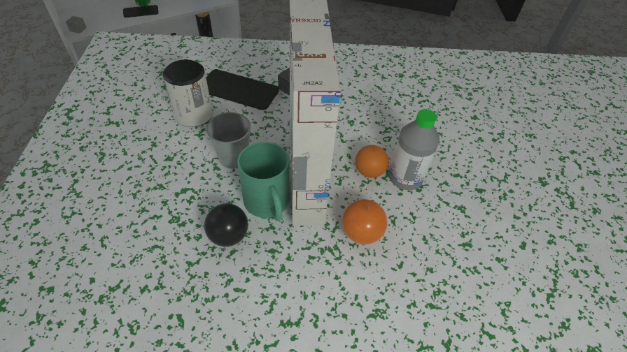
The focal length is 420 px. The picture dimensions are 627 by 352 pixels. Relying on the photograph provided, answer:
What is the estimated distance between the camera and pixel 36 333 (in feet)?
1.837

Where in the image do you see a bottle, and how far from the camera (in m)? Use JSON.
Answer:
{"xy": [414, 151], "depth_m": 0.665}

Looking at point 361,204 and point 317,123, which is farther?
point 361,204

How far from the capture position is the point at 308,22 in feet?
1.809

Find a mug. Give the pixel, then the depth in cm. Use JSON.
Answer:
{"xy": [263, 190], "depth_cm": 63.1}

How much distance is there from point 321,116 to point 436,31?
198.8cm

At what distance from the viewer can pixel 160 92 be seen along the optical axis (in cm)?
87.5

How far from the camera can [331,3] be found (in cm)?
237.4

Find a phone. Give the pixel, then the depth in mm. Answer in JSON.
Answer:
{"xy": [241, 89], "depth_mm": 879}

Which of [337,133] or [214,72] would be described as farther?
[214,72]

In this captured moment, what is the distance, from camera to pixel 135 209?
0.690 meters

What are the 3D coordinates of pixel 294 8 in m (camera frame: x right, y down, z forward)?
(-0.026, -0.232, 0.573)

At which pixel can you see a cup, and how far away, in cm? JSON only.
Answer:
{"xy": [229, 132], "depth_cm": 75.7}

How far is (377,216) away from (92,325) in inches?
16.89

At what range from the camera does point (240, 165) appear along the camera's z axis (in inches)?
25.43

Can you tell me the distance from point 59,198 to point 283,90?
0.466 meters

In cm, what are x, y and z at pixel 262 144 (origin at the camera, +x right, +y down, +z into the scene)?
(-8.1, -5.0, 66.3)

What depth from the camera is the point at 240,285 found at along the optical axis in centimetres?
61.5

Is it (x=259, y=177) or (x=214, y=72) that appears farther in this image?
(x=214, y=72)

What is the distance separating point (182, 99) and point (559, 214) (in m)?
0.697

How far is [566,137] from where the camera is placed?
0.845m
